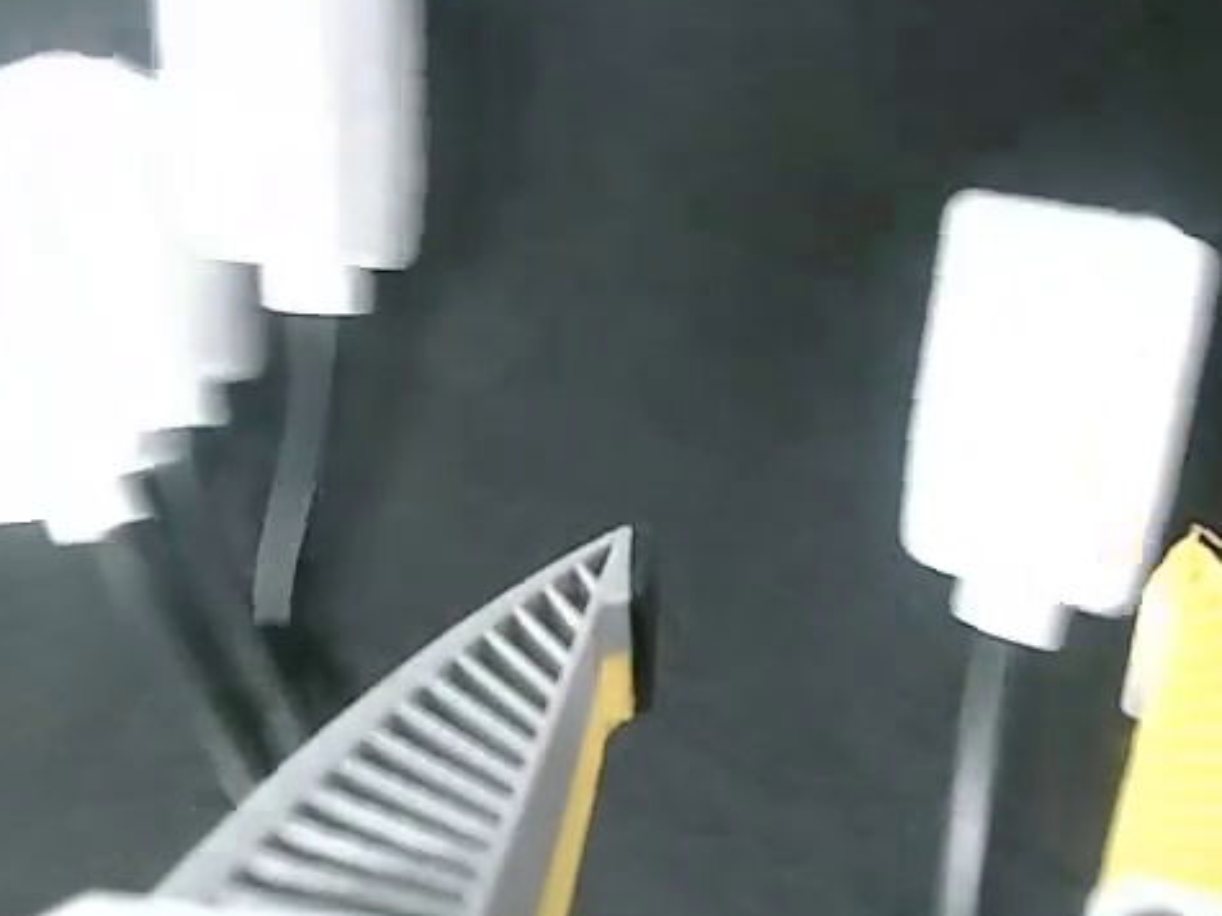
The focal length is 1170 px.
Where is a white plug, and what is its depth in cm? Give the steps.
Location: (1071, 310)
Endpoints: (1017, 641), (1086, 209)
Size in the image = √((1086 - 1017)² + (641 - 209)²) = 437 px
True size ≈ 5.9 cm
Distance from the camera = focal length · true size / size in the image = 1170 · 5.9 / 437 = 15.8 cm
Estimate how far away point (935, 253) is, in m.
0.176
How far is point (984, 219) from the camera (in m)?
0.155
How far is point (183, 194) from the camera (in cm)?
17.5
